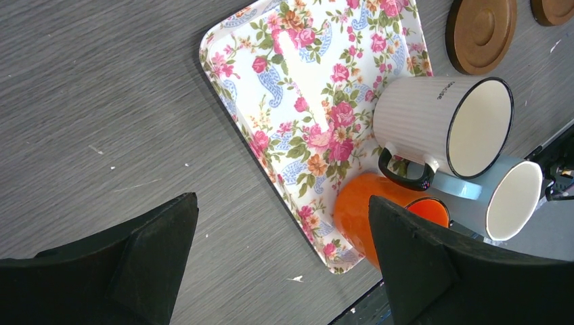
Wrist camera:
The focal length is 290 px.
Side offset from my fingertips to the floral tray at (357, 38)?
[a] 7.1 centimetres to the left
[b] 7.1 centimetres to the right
b
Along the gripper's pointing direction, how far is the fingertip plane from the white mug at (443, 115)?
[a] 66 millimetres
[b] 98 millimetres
b
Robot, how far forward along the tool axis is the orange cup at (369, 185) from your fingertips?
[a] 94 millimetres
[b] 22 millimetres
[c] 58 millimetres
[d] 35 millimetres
a
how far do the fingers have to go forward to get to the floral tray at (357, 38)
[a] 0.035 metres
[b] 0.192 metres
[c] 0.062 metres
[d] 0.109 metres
b
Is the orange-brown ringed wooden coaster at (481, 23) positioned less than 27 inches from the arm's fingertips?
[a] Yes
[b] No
a
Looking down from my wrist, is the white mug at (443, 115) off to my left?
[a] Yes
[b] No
b
